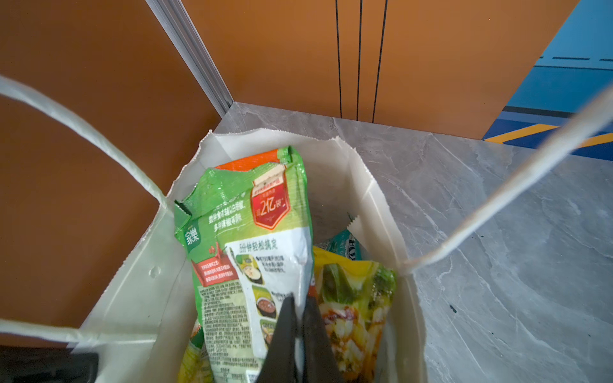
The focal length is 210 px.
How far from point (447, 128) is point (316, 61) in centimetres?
28.3

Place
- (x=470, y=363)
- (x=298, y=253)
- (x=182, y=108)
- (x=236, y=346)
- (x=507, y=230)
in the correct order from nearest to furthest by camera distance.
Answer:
1. (x=298, y=253)
2. (x=236, y=346)
3. (x=470, y=363)
4. (x=507, y=230)
5. (x=182, y=108)

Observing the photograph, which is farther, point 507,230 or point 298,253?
point 507,230

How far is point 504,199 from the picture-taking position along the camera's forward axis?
6.3 cm

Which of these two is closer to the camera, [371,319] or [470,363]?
[371,319]

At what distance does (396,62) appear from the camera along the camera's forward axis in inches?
14.22

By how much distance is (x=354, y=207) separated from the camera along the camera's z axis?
158 mm

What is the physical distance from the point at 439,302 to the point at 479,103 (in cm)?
30.7

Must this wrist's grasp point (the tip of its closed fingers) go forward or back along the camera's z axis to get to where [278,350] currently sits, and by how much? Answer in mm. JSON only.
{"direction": "back", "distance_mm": 30}

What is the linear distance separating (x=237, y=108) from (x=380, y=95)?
15.22 inches

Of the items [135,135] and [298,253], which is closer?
[298,253]

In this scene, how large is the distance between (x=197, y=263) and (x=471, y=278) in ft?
1.204

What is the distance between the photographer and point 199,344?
0.161 meters

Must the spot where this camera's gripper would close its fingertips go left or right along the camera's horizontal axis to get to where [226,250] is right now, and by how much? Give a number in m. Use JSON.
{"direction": "left", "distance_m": 0.042}

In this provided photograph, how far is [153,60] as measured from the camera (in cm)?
44.1

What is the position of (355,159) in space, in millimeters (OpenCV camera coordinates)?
(34, -15, 131)

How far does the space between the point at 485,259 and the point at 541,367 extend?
11.8cm

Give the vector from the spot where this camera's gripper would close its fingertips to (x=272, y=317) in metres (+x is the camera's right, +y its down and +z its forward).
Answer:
(-0.012, 0.012, 0.013)

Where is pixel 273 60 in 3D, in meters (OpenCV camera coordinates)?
(-0.056, -0.249, 0.457)

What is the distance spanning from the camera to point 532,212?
336 millimetres

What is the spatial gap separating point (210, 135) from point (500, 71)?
1.340ft

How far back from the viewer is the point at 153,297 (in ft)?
0.485

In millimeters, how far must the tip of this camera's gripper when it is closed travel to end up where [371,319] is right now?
42

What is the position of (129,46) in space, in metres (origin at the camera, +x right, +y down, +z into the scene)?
(-0.316, -0.243, 0.400)

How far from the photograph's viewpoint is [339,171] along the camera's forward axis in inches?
6.12

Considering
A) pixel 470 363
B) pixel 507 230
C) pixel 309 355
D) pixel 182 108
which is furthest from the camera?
pixel 182 108

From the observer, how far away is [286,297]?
0.306ft
